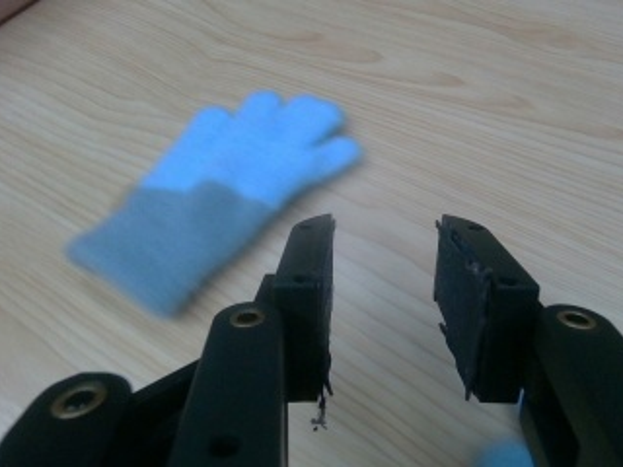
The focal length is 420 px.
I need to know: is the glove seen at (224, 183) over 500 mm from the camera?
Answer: nope
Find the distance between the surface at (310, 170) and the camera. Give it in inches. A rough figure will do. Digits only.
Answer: 8
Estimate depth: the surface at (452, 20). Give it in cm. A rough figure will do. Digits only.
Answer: 25
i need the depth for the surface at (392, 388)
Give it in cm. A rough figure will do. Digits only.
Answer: 15
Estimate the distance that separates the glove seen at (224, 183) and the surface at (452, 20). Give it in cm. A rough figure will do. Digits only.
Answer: 18
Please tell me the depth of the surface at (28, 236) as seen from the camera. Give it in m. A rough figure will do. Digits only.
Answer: 0.21
